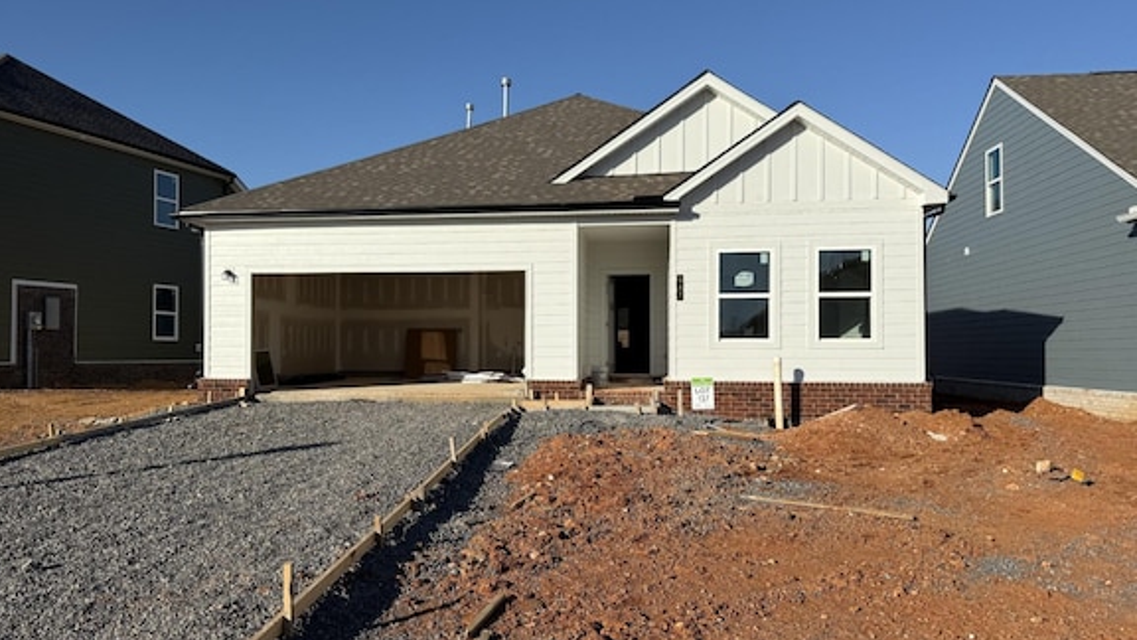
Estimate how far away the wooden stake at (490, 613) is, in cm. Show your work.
Endpoints: (507, 593), (467, 636)
Actual span: about 36.0 cm
Span in the image = sqrt((507 - 467)^2 + (636 - 593)^2) = 59 px
Focal length: about 790 px
Depth = focal length * actual span / span in the image = 790 * 36.0 / 59 = 482.0 cm
